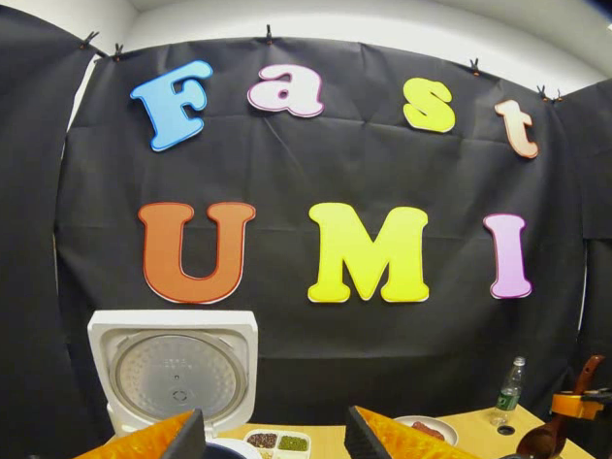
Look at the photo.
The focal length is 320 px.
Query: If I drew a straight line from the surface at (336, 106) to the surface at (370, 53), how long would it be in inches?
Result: Roughly 11.9 in.
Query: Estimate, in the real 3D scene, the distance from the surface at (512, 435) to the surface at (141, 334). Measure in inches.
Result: Roughly 32.8 in.
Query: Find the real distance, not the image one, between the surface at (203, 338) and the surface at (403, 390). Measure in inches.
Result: Roughly 26.2 in.
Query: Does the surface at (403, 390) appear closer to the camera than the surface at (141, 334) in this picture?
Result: Nope.
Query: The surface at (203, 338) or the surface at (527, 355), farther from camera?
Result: The surface at (527, 355).
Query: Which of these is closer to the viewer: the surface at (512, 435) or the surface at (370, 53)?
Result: The surface at (512, 435).
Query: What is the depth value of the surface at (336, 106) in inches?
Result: Roughly 33.8 in.
